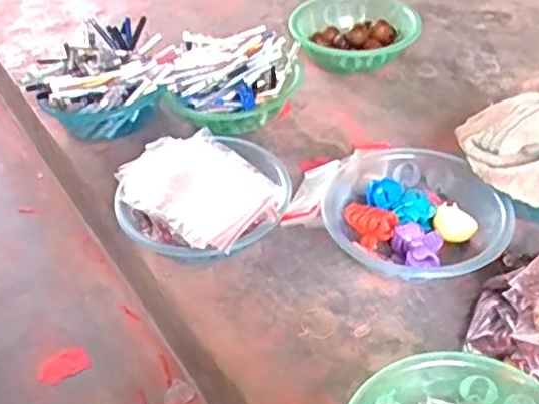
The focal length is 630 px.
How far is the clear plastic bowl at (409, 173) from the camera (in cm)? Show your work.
Endpoints: (320, 214), (514, 214)
True size ~ 26.2 cm
Size in pixels = 514 - 320 = 194 px
Depth = focal length * true size / size in pixels = 630 * 26.2 / 194 = 85.1 cm
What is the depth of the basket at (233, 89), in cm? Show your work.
Endpoints: (168, 79), (302, 79)
True size ~ 21.8 cm
Size in pixels = 302 - 168 = 134 px
Depth = focal length * true size / size in pixels = 630 * 21.8 / 134 = 102.5 cm
